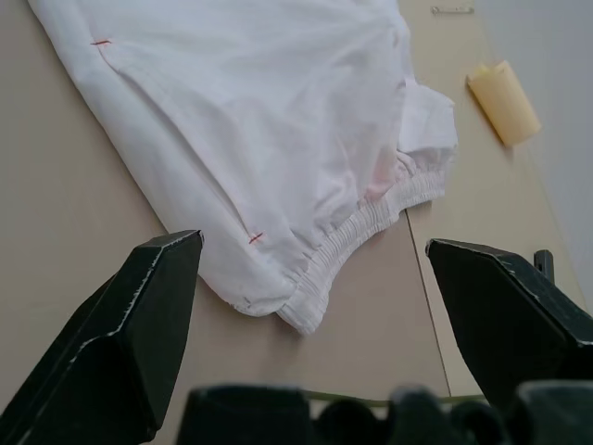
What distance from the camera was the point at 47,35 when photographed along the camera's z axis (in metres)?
0.182

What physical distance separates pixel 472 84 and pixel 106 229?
48.6 cm

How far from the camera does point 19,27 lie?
0.573 ft

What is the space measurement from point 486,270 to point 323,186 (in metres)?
0.160

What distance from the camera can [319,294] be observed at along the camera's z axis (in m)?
0.217

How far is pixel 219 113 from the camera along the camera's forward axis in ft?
0.628

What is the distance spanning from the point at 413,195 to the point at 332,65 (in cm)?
12.8

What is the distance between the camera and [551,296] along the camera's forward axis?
63mm

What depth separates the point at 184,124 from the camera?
182 millimetres

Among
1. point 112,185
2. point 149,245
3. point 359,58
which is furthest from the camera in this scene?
point 359,58

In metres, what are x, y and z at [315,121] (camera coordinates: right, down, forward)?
(0.014, -0.066, 0.240)

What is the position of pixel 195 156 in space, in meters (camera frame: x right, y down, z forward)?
(-0.049, -0.033, 0.184)

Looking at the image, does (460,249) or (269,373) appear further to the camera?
(269,373)

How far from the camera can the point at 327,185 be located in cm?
23.2

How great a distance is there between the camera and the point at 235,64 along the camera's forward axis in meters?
0.236

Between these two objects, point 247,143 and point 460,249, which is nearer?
point 460,249

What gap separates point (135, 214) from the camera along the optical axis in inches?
6.97

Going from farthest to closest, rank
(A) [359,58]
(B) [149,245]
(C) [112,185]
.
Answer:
(A) [359,58]
(C) [112,185]
(B) [149,245]

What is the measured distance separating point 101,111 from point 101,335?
0.160 m

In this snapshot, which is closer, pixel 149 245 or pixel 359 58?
pixel 149 245

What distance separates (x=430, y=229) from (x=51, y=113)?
29.5cm

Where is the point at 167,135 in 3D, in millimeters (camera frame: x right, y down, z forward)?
(-63, -43, 182)

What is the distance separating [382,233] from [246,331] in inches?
5.75
